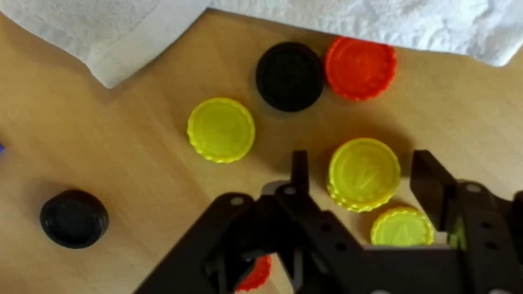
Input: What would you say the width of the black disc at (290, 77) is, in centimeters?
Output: 3.1
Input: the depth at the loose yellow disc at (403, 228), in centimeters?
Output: 17.6
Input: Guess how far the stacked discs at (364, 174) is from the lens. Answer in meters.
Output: 0.154
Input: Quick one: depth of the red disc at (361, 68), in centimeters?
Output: 15.3
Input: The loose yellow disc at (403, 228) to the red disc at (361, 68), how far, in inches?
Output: 3.4
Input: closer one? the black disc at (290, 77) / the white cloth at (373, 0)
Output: white cloth
